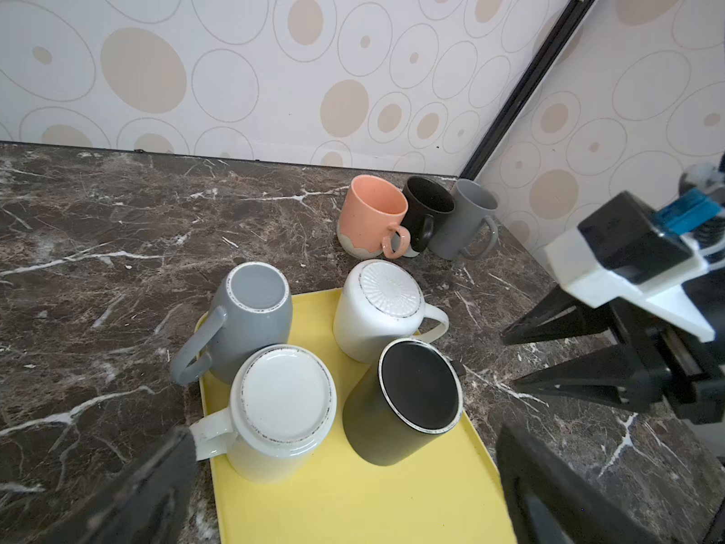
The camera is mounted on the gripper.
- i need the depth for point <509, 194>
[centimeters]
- 81.5 cm.
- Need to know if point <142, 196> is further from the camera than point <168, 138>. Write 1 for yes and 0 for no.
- 0
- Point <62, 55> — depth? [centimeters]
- 37.4 cm.
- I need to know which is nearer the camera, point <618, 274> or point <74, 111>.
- Point <618, 274>.
